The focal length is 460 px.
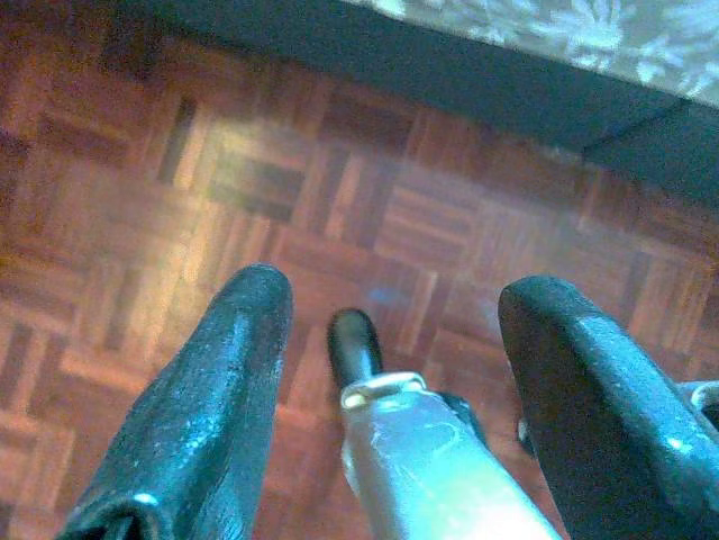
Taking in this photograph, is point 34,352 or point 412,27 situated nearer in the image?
point 412,27

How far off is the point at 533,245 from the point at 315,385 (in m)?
0.391

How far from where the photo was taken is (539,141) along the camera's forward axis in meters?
0.687

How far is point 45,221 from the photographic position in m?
0.648

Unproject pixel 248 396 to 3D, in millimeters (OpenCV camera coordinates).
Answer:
(-16, 18, 65)

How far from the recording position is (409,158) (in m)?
0.683

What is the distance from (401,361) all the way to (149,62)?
0.568m

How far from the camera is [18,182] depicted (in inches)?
25.45

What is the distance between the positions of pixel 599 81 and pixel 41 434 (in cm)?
83.9

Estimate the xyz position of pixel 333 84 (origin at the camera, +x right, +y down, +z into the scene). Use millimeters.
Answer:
(-38, -268, 669)

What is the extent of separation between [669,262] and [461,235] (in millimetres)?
336

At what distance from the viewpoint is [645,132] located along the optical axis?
53.5 cm

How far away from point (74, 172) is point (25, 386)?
12.33 inches

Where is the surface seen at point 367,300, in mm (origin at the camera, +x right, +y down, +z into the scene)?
(13, 49, 683)

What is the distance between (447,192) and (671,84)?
316 millimetres

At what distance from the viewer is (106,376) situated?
25.76 inches

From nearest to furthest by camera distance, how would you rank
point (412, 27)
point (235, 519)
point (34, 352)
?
point (235, 519) < point (412, 27) < point (34, 352)

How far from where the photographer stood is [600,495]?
64 mm

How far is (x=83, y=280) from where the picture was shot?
0.652m

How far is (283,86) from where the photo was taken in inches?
26.20

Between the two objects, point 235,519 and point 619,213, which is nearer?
point 235,519

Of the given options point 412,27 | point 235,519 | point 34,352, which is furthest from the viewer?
point 34,352
